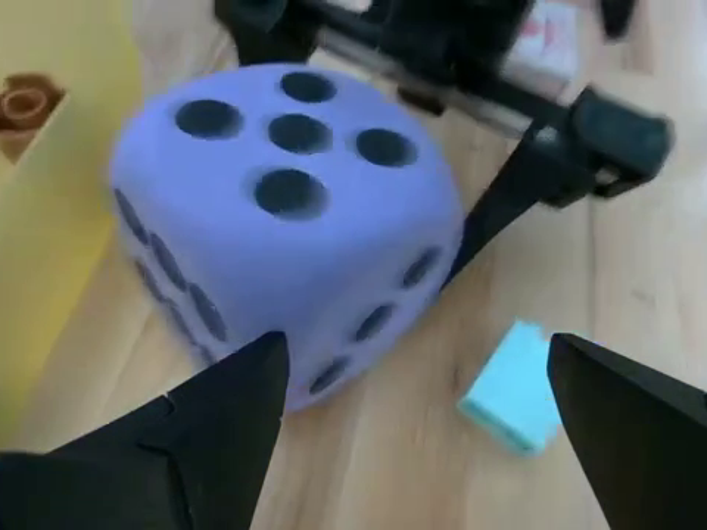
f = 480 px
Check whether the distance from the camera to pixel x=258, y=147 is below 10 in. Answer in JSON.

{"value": true}

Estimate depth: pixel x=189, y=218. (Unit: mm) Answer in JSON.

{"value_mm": 105}

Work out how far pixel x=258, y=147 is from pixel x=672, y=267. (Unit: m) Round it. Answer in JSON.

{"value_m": 0.20}

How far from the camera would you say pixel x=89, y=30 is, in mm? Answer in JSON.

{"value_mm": 179}

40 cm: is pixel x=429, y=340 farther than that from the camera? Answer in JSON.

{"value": false}

